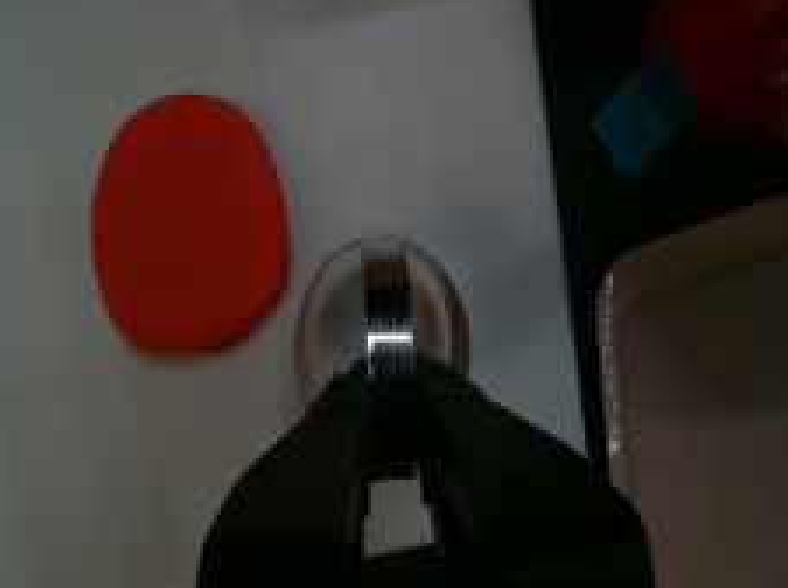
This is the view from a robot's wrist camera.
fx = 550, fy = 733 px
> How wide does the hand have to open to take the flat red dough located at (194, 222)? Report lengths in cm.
The flat red dough located at (194, 222): about 7.9 centimetres.
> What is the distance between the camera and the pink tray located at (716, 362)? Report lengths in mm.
Maybe 236 millimetres.
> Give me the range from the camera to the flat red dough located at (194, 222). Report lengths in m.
The flat red dough located at (194, 222) sits about 0.218 metres away.
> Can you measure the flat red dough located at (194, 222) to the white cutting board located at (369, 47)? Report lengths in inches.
That's roughly 3.4 inches.
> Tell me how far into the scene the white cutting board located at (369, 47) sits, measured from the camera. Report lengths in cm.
About 21.7 centimetres from the camera.
